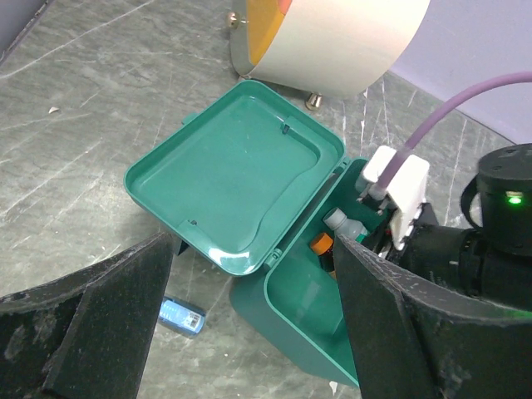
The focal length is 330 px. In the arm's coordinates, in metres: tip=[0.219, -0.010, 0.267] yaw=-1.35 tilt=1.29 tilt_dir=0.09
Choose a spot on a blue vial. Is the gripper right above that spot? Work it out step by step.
Blue vial: at (184, 317)
Where the gripper would land: (176, 296)
Gap right in the picture ≈ 0.009 m
Gap up in the picture ≈ -0.024 m
Picture right, in the arm's axes = (cos(yaw), sin(yaw)) = (cos(-1.35), sin(-1.35)) = (0.219, -0.976)
Picture up, in the arm's axes = (-sin(yaw), cos(yaw)) = (0.976, 0.219)
Move = gap right * picture right + gap up * picture up = 0.009 * (0.219, -0.976) + (-0.024) * (0.976, 0.219) = (-0.021, -0.014) m
Goal = tip + move = (0.219, -0.010) + (-0.021, -0.014) = (0.198, -0.024) m
Distance to move = sqrt((-0.021)^2 + (-0.014)^2) = 0.025 m
Lined up (within 0.02 m)? 0.025 >= 0.02, so no
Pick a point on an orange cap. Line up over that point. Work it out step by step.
Orange cap: at (322, 243)
Where the gripper would land: (176, 296)
Gap right in the picture ≈ 0.174 m
Gap up in the picture ≈ 0.072 m
Picture right, in the arm's axes = (cos(yaw), sin(yaw)) = (cos(-1.35), sin(-1.35)) = (0.219, -0.976)
Picture up, in the arm's axes = (-sin(yaw), cos(yaw)) = (0.976, 0.219)
Move = gap right * picture right + gap up * picture up = 0.174 * (0.219, -0.976) + 0.072 * (0.976, 0.219) = (0.108, -0.154) m
Goal = tip + move = (0.219, -0.010) + (0.108, -0.154) = (0.327, -0.164) m
Distance to move = sqrt(0.108^2 + (-0.154)^2) = 0.188 m
Lined up to begin with (within 0.02 m)? 0.188 >= 0.02, so no
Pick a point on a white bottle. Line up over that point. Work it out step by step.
White bottle: at (335, 219)
Where the gripper would land: (176, 296)
Gap right in the picture ≈ 0.199 m
Gap up in the picture ≈ 0.108 m
Picture right, in the arm's axes = (cos(yaw), sin(yaw)) = (cos(-1.35), sin(-1.35)) = (0.219, -0.976)
Picture up, in the arm's axes = (-sin(yaw), cos(yaw)) = (0.976, 0.219)
Move = gap right * picture right + gap up * picture up = 0.199 * (0.219, -0.976) + 0.108 * (0.976, 0.219) = (0.149, -0.171) m
Goal = tip + move = (0.219, -0.010) + (0.149, -0.171) = (0.368, -0.181) m
Distance to move = sqrt(0.149^2 + (-0.171)^2) = 0.227 m
Lined up to begin with (within 0.02 m)? 0.227 >= 0.02, so no
